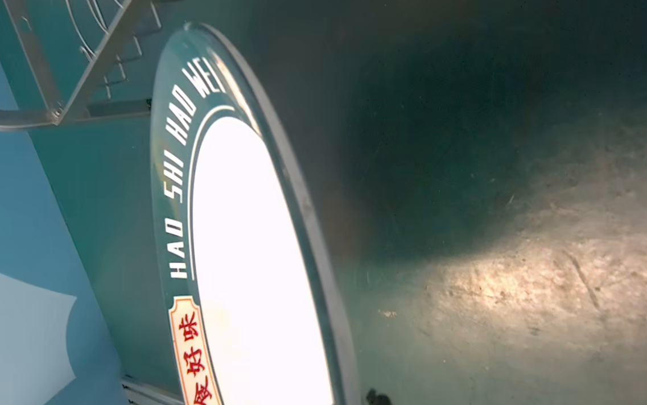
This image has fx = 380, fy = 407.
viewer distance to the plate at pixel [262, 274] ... 16 cm
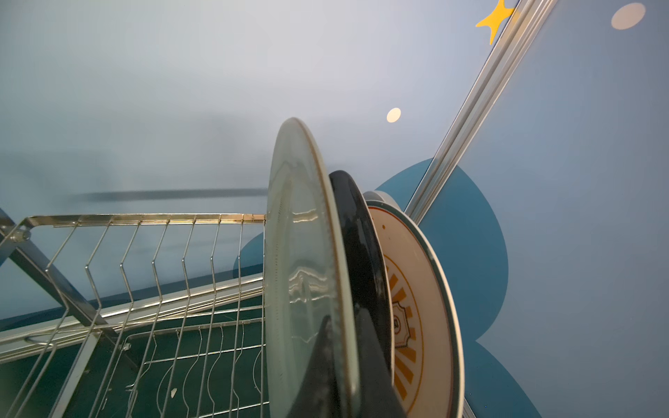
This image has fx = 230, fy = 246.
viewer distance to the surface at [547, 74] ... 35 cm
